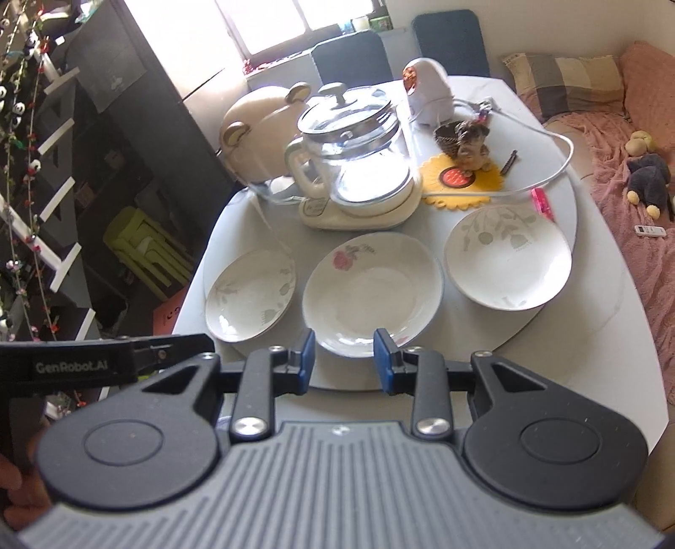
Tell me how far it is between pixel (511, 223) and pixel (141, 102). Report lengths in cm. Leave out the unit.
162.8
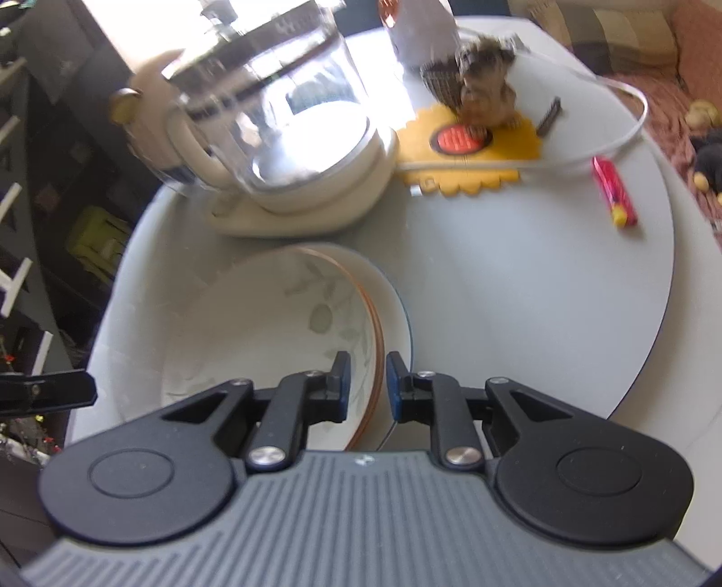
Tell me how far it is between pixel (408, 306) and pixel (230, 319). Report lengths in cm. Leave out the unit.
14.2
